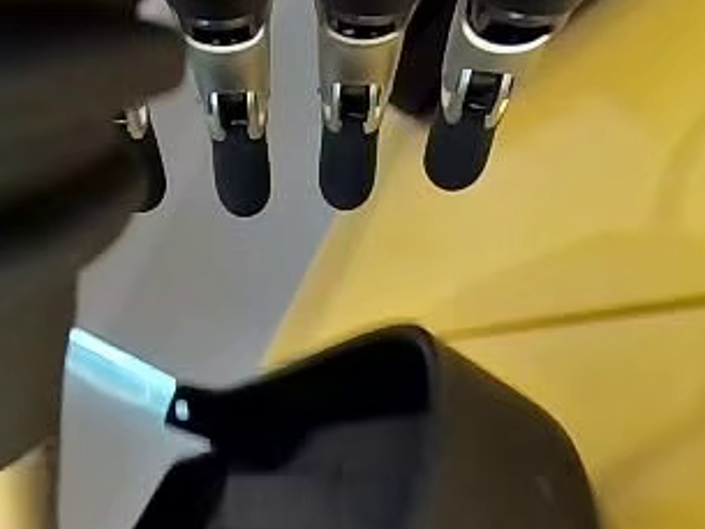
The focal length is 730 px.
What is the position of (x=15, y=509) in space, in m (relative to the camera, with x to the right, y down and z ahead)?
(-0.039, 0.028, 0.080)

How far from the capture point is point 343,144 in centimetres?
18.6

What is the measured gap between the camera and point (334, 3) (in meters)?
0.143

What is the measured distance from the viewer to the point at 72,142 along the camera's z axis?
0.062 meters

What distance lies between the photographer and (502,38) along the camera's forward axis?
141 mm

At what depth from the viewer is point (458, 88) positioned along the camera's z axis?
0.164m

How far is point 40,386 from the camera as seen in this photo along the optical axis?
7.3cm

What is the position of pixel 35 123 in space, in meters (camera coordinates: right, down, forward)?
(-0.025, -0.011, 0.057)

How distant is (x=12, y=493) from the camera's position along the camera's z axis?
0.078m

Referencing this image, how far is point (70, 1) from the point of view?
5.7 cm

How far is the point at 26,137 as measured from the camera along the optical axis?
2.27 inches

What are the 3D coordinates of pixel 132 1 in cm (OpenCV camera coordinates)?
(-1.8, -2.2, 6.2)
